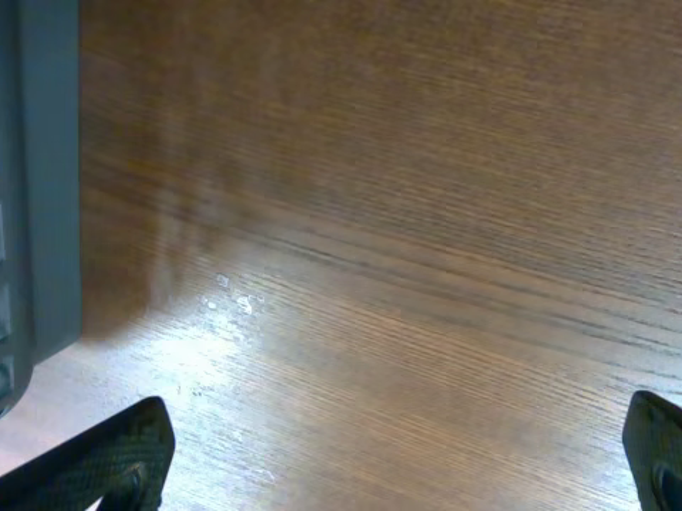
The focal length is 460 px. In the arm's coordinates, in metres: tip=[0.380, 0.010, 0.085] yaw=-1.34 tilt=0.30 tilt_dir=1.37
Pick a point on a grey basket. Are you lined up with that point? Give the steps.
Grey basket: at (13, 281)
Going straight down, the gripper lands at: (463, 269)
Error right in the picture ≈ -0.176 m
Error up in the picture ≈ -0.009 m
Picture right, in the arm's axes = (cos(yaw), sin(yaw)) = (cos(-1.34), sin(-1.34)) = (0.229, -0.973)
Picture up, in the arm's axes = (-sin(yaw), cos(yaw)) = (0.973, 0.229)
Move = error right × picture right + error up × picture up = -0.176 × (0.229, -0.973) + (-0.009) × (0.973, 0.229) = (-0.049, 0.169) m
Goal = tip + move = (0.380, 0.010) + (-0.049, 0.169) = (0.331, 0.179) m
Length of the move = √((-0.049)² + 0.169²) = 0.176 m
Lined up (within 0.02 m)? 0.176 ≥ 0.02, so no
